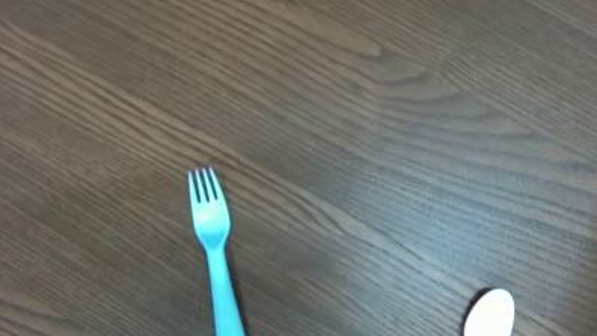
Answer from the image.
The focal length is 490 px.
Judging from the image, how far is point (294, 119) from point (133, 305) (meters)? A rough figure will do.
My estimate is 0.18 meters.
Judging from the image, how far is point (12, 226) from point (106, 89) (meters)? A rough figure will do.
My estimate is 0.12 meters.
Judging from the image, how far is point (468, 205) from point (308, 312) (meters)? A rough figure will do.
My estimate is 0.14 meters.
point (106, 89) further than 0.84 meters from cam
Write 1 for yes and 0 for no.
0
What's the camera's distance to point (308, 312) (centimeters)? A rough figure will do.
It's about 34 centimeters away.
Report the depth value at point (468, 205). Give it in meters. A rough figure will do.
Maybe 0.35 meters.
